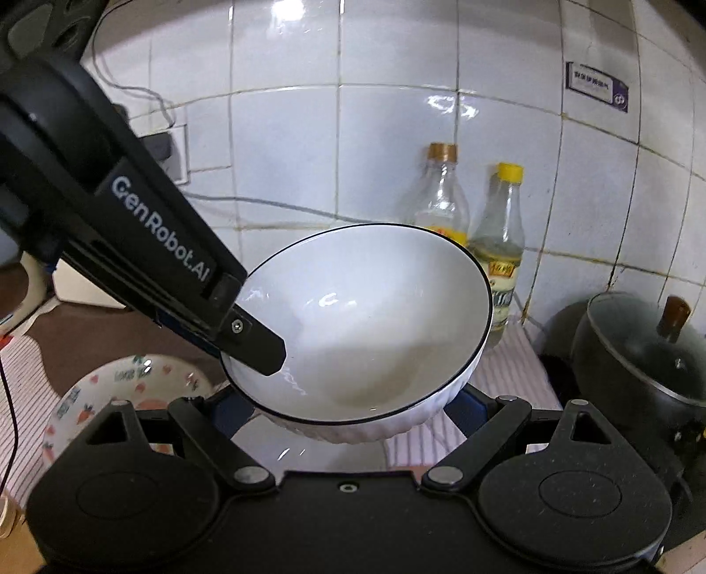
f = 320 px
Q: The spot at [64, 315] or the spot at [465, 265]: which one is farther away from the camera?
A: spot at [64, 315]
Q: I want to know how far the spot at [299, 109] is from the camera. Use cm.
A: 37.4
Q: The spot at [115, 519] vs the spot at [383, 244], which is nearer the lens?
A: spot at [115, 519]
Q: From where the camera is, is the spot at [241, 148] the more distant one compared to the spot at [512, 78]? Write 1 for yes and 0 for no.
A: 1
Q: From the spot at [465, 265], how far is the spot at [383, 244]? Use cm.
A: 4.6
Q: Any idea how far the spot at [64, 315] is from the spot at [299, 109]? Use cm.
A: 57.1
